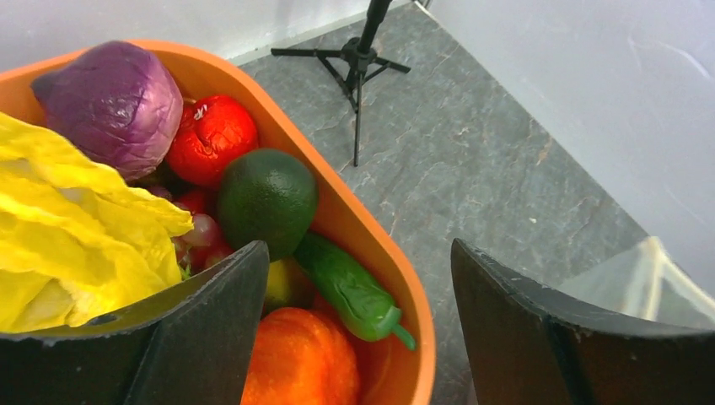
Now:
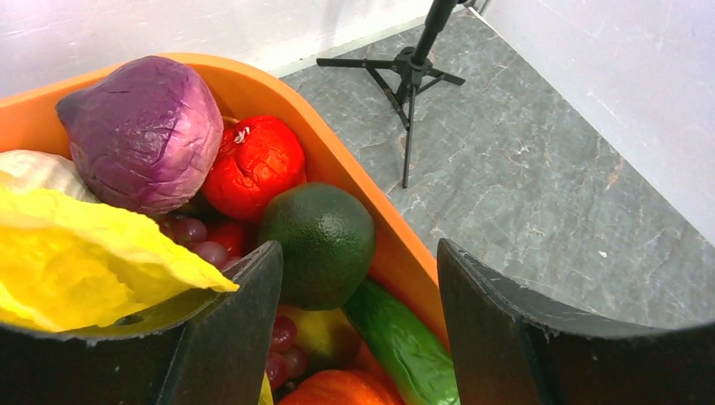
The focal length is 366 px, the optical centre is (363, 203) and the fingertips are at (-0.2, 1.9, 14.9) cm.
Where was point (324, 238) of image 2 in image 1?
[272, 190]
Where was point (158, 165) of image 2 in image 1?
[130, 128]
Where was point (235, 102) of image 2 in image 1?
[193, 85]
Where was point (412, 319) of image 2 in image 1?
[351, 261]
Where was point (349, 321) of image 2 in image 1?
[299, 266]
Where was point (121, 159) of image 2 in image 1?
[97, 122]
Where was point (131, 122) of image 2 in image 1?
[104, 92]
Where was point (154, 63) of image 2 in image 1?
[120, 45]
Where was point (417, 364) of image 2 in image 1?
[354, 294]
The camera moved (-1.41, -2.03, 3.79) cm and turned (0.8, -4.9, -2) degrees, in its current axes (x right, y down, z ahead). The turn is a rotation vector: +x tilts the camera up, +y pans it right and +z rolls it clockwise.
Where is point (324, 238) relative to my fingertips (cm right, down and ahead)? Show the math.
Same point in image 1: (272, 190)
Lens distortion: small
Without the rotation = (272, 190) rotated by (-0.8, 4.9, 2) degrees = (305, 193)
Disparity in y = 193 - 238 = -45 px
Pixels from centre = 193 - 203 = -10 px
Depth = (focal length * move down - pixels from centre * move ahead) / disparity = (366 * (-2.03) - (-10) * 3.79) / (-45) = (-742.98 - (-37.9)) / (-45) = -705.08 / (-45) = 15.7 cm
Right of the camera = (x - centre x) * depth / focal length = (324 - 363) * 15.7 / 366 = -1.7 cm
Down from the camera = (y - centre y) * depth / focal length = (238 - 203) * 15.7 / 366 = 1.5 cm
From the fingertips = (right, down, depth) - fingertips = (-1.7, 1.5, 15.7) - (-0.2, 1.9, 14.9) = (-1.5, -0.4, 0.8) cm
Between the fingers? maybe
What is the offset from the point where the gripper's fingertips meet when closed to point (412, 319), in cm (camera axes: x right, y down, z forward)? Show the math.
Same point in image 1: (351, 261)
Lens distortion: small
Without the rotation = (351, 261) rotated by (-0.8, 4.9, 2) degrees = (380, 266)
Disparity in y = 266 - 319 = -53 px
Pixels from centre = 266 - 203 = 63 px
Depth = (focal length * move down - pixels from centre * move ahead) / disparity = (366 * (-2.03) - 63 * 3.79) / (-53) = (-742.98 - 238.77) / (-53) = -981.75 / (-53) = 18.5 cm
Right of the camera = (x - centre x) * depth / focal length = (412 - 363) * 18.5 / 366 = 2.5 cm
Down from the camera = (y - centre y) * depth / focal length = (319 - 203) * 18.5 / 366 = 5.9 cm
From the fingertips = (right, down, depth) - fingertips = (2.5, 5.9, 18.5) - (-0.2, 1.9, 14.9) = (2.7, 4.0, 3.6) cm
Between the fingers? no
